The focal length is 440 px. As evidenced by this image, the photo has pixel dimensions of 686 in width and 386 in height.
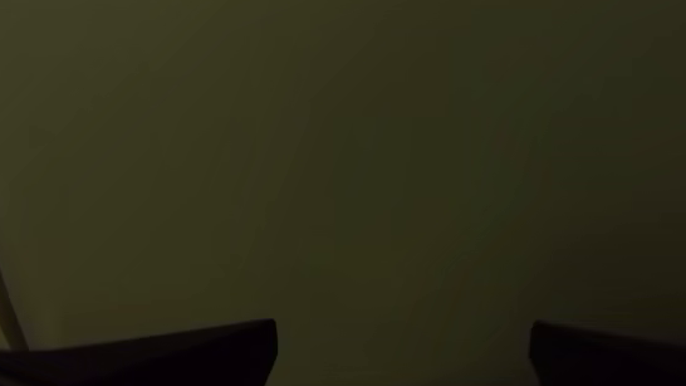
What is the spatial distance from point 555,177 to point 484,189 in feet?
0.266

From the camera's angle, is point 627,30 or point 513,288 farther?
point 513,288

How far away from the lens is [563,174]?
16.50 inches

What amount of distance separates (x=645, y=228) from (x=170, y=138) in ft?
1.810

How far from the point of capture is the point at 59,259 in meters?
0.491

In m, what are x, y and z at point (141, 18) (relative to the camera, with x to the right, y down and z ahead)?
(-0.220, -0.187, 0.403)

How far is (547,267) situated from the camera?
1.472 ft

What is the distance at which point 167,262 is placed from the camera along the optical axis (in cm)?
47.7

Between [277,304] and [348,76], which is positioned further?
[277,304]

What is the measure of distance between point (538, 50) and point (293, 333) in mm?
412

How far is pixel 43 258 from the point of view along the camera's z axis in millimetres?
493

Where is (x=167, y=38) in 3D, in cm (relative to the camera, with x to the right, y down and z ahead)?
(-18.6, -16.1, 40.9)

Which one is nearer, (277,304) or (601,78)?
(601,78)

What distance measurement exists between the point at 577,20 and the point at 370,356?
44.5cm

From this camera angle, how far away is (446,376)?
0.495 metres

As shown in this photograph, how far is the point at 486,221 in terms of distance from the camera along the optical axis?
43.9 cm

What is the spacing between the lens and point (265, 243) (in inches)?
18.17
